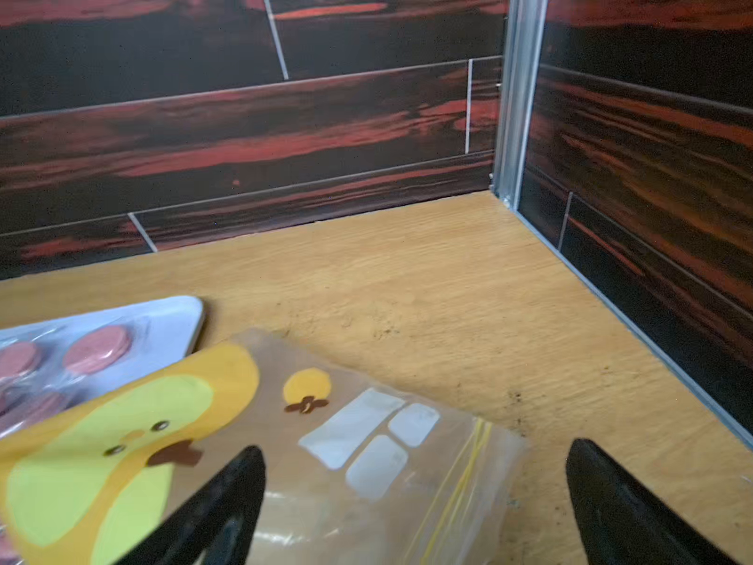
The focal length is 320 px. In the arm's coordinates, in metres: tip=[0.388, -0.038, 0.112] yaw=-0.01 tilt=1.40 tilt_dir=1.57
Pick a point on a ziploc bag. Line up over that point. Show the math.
Ziploc bag: pixel (390, 472)
Spot straight below the gripper: (419, 520)
Error right in the image ≈ -0.012 m
Error up in the image ≈ 0.017 m
Image right, in the arm's axes = (cos(yaw), sin(yaw)) = (cos(-0.01), sin(-0.01)) = (1.000, -0.010)
Image up, in the arm's axes = (-sin(yaw), cos(yaw)) = (0.010, 1.000)
Move = error right · image right + error up · image up = -0.012 · (1.000, -0.010) + 0.017 · (0.010, 1.000) = (-0.012, 0.017) m
Target = tip + move = (0.388, -0.038) + (-0.012, 0.017) = (0.376, -0.021) m
Length of the move = √((-0.012)² + 0.017²) = 0.021 m
Lined up before the move (within 0.02 m)? 0.021 ≥ 0.02, so no
